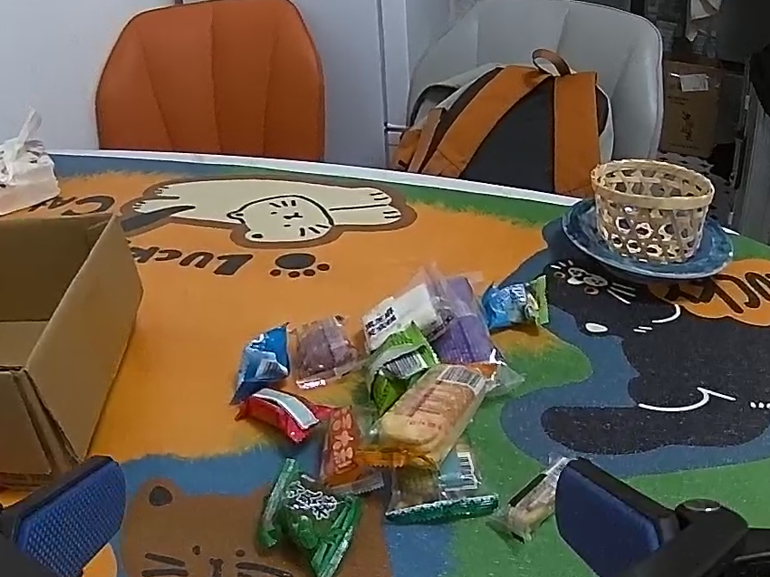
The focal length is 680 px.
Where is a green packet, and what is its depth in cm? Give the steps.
Location: (312, 519)
Opposite edges: (266, 498), (348, 546)
Size in pixels = √((348 - 266)² + (546 - 498)²) = 95 px
Real size ≈ 5.0 cm
Depth = focal length × real size / size in pixels = 680 × 5.0 / 95 = 35.8 cm
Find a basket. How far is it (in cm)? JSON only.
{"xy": [652, 206], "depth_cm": 50.3}
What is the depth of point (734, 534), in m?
0.077
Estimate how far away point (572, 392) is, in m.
0.443
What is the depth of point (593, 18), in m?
1.001
